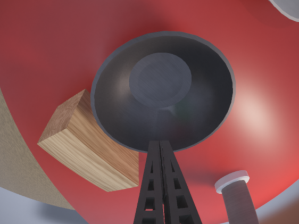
- How far off is the block @ (88, 146) from whoever took this picture? Use a full sentence.
- The block @ (88, 146) sits 13.0 cm from the camera.
- Compare pixel (205, 173) with the bowl @ (163, 91): which one is closer to the camera? Use a full sentence.
- Of the bowl @ (163, 91) and pixel (205, 173), the one nearer the lens is the bowl @ (163, 91).
- Which is nearer to us in this shot, pixel (276, 141) or pixel (105, 218)? Use a full sentence.
- For pixel (276, 141) versus pixel (105, 218), closer to the camera is pixel (276, 141).
- Which of pixel (230, 210) and pixel (211, 202) is the camera farther from? Use a full sentence.
- Ranking pixel (230, 210) and pixel (211, 202) by depth, the farther comes out as pixel (211, 202).
- please estimate depth for pixel (255, 18)
Use a full sentence.
- The depth at pixel (255, 18) is 11.5 cm.
- Can you tell how far pixel (129, 76) is from the camera? Use a full sentence.
- The camera sees pixel (129, 76) at a depth of 14.8 cm.
- Straight-line distance, the bowl @ (163, 91) to the block @ (88, 146)? Use a full sentence.
- distance from the bowl @ (163, 91) to the block @ (88, 146) is roughly 9.1 cm
